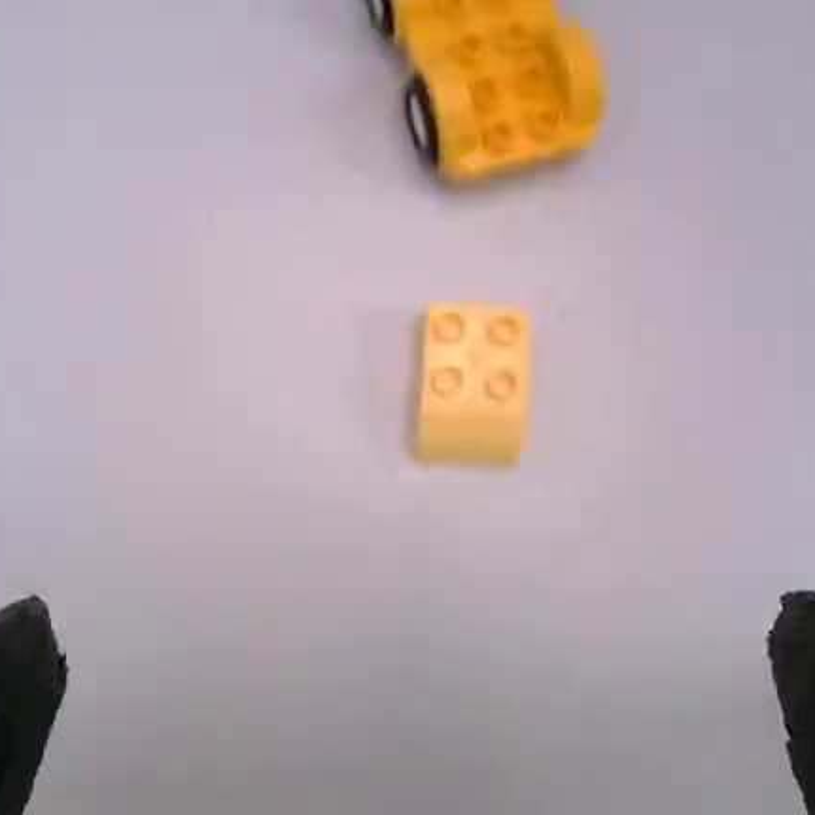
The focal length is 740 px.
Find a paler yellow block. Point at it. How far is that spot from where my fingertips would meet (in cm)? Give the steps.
Where the fingertips would meet: pixel (418, 636), depth ≈ 9.5 cm
Paler yellow block: pixel (471, 418), depth ≈ 21.7 cm
Forward = object depth − fingertip depth = 21.7 − 9.5 = 12.2 cm
Right of the fingertips ≈ 1.6 cm
Down from the fingertips ≈ -2.0 cm
Total distance = √(forward² + right² + down²) = √(12.2² + 1.6² + (-2.0)²) = 12.5 cm
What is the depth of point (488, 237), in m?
0.249
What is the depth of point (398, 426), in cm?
23.6
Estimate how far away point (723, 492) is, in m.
0.239
